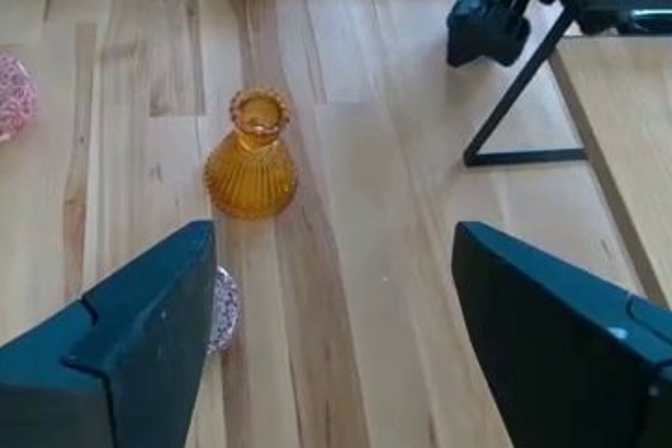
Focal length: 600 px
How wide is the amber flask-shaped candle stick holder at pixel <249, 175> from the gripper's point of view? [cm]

5.6 cm

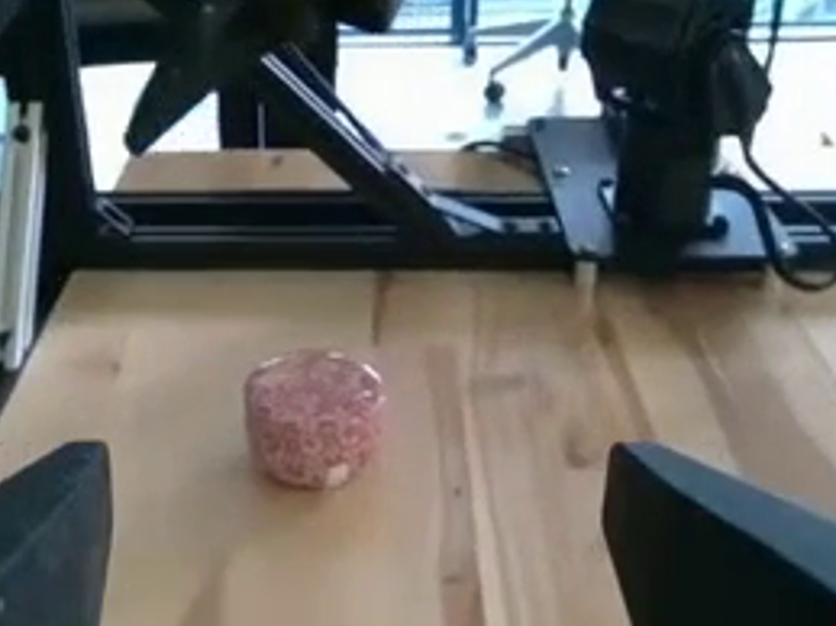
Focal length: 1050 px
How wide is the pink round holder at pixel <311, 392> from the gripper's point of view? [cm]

5.8 cm

